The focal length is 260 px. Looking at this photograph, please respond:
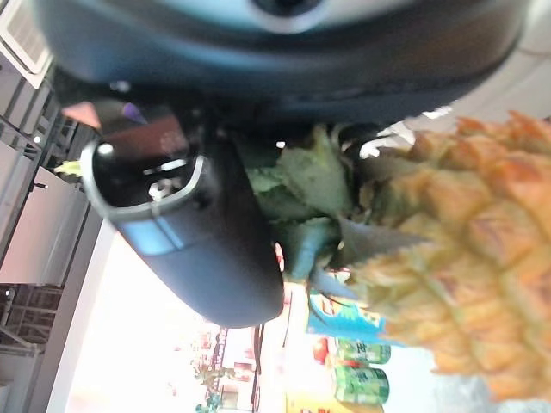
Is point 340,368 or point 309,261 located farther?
point 340,368

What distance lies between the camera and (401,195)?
6.8 centimetres

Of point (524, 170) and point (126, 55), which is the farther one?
point (524, 170)

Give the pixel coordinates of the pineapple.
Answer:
[448,285]

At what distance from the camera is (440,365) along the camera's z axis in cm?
8.0

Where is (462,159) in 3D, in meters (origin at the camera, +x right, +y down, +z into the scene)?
(0.047, -0.014, 0.064)

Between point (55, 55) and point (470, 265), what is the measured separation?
0.301 feet

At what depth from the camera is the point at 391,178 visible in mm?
71

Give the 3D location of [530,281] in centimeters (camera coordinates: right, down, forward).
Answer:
(5.7, 1.5, 5.7)

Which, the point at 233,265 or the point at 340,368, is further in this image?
the point at 340,368

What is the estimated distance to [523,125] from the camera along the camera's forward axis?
3.36 inches

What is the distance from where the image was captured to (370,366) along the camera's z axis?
1.562ft

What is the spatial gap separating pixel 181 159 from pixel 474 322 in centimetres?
7.9

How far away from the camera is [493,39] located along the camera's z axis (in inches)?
1.87

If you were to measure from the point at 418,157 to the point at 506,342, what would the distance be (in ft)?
0.163

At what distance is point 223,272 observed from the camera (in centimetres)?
7.2

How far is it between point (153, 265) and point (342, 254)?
2.14 inches

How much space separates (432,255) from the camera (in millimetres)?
63
